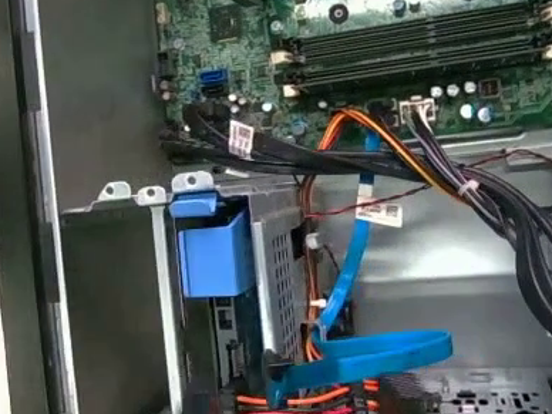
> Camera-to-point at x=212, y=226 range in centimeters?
22.2 cm
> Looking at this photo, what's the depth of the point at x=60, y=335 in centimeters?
22.6 cm
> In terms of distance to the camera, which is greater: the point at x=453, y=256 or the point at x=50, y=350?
The point at x=453, y=256
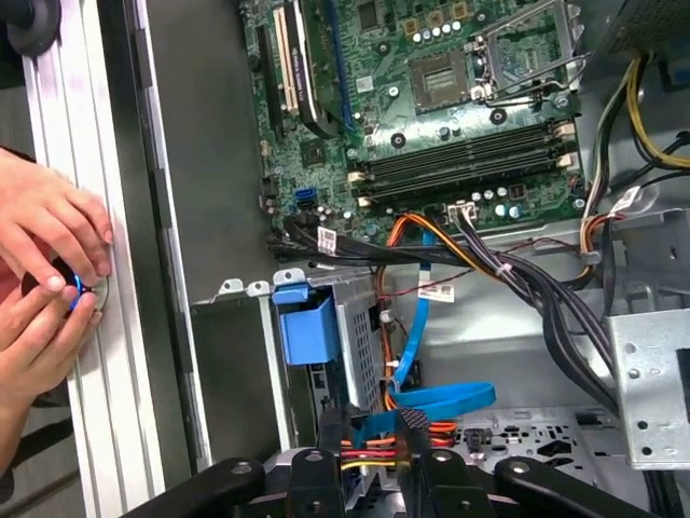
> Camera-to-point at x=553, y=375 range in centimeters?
32.3 cm
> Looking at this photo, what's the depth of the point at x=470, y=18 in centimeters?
31.9 cm
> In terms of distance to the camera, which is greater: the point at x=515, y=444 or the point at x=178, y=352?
The point at x=515, y=444
